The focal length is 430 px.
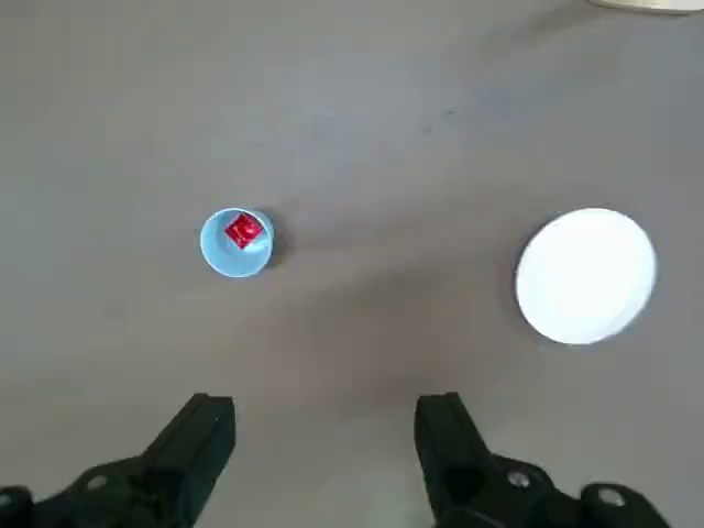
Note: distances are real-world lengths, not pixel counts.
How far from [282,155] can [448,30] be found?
0.801 ft

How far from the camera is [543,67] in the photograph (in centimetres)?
50.6

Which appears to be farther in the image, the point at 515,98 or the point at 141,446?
the point at 141,446

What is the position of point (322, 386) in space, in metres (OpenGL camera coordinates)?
(-0.046, -0.165, -0.595)

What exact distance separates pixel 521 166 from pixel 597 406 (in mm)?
370

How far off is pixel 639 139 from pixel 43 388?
0.856m

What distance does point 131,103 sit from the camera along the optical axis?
0.501m

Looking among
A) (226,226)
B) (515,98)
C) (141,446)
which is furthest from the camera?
(141,446)

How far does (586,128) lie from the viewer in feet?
1.721

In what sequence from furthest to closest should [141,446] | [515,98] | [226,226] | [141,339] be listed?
[141,446] > [141,339] > [515,98] > [226,226]

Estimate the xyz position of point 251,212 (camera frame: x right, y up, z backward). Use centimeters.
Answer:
(-11.2, 6.0, -45.8)

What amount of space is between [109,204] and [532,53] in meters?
0.548

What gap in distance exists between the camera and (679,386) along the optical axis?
61.4 centimetres

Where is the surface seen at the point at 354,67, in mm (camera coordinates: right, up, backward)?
(-1, 237, -500)

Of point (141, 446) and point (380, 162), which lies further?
point (141, 446)

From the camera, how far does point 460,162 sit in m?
0.529

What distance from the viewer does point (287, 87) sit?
0.502 m

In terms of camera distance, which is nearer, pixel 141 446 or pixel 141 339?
pixel 141 339

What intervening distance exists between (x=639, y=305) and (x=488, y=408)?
249 mm

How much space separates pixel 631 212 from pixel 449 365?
1.029ft

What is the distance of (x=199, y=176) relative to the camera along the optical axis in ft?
1.716

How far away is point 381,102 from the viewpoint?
510 mm

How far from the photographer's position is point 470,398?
23.91 inches
